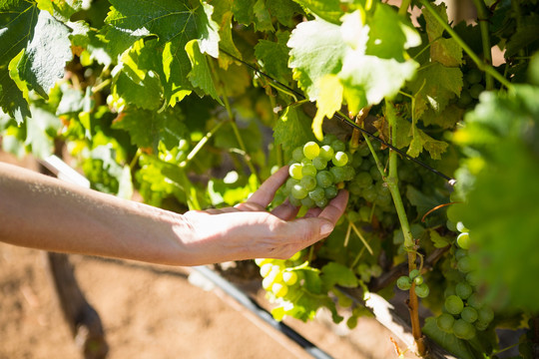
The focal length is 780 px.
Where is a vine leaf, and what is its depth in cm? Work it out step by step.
Location: (354, 56)
Endpoints: (290, 59), (418, 43)
Span in pixels = √((418 - 290)² + (59 - 43)²) = 129 px
Actual span ≈ 11.2 cm
Distance from the camera = focal length × actual span / span in pixels = 780 × 11.2 / 129 = 67.7 cm
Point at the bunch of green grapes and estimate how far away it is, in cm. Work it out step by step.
Location: (464, 296)
Endpoints: (461, 222), (465, 339)
Span in pixels = √((465 - 461)² + (339 - 222)²) = 117 px
Actual span ≈ 12.5 cm
Distance from the camera = focal length × actual span / span in pixels = 780 × 12.5 / 117 = 83.3 cm
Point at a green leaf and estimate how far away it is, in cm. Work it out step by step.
Location: (45, 54)
Endpoints: (37, 92), (53, 18)
Span in pixels = √((53 - 37)² + (92 - 18)²) = 76 px
Actual span ≈ 8.6 cm
Distance from the camera = focal length × actual span / span in pixels = 780 × 8.6 / 76 = 88.3 cm
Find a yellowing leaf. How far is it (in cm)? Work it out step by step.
Location: (326, 102)
Endpoints: (316, 138), (334, 75)
Span in pixels = √((334 - 316)² + (138 - 75)²) = 66 px
Actual span ≈ 5.8 cm
Distance from the camera = focal length × actual span / span in pixels = 780 × 5.8 / 66 = 68.5 cm
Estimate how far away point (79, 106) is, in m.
1.183
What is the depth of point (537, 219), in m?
0.542
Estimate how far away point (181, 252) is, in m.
0.818
